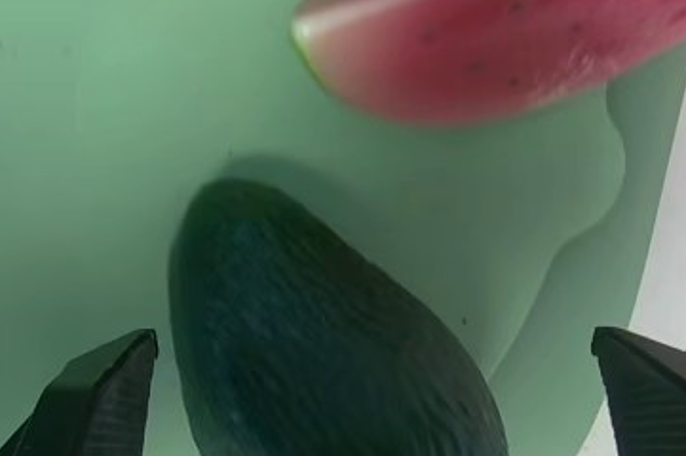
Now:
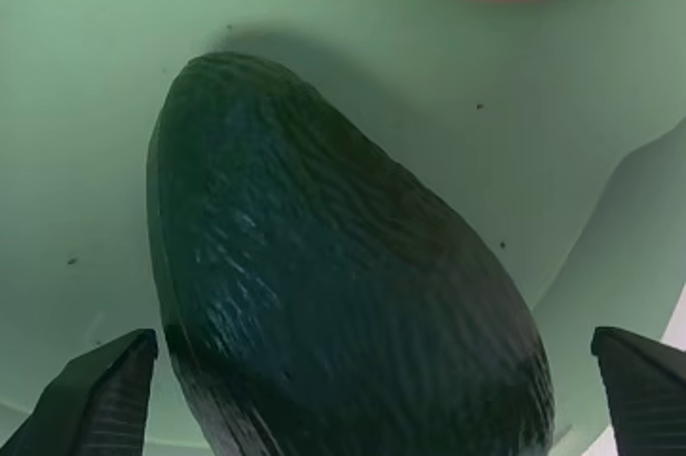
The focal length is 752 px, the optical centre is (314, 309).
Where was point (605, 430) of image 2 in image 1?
out of view
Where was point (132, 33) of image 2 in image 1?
[147, 164]
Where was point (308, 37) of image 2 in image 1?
[292, 160]
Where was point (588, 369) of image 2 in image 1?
[544, 426]
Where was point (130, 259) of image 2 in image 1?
hidden
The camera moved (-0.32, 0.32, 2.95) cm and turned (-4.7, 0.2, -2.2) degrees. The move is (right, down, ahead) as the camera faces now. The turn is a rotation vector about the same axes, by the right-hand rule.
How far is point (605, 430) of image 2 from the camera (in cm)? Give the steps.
Match in image 1: out of view, so can't triangulate
Depth by eye ≈ 17.0 cm
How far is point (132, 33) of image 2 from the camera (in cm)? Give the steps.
Match in image 1: (147, 164)
Lens distortion: small
With the camera's turn undone = (147, 164) rotated by (4.7, -0.2, 2.2) degrees = (148, 92)
Parallax in y = 92 − 33 = 59 px
Pixels from centre = 92 − 309 = -217 px
Depth = (focal length × move down − pixels from centre × move ahead) ÷ parallax = (752 × 0.32 − (-217) × 2.95) ÷ 59 = (240.64 − (-640.15)) ÷ 59 = 880.79 ÷ 59 = 14.9 cm
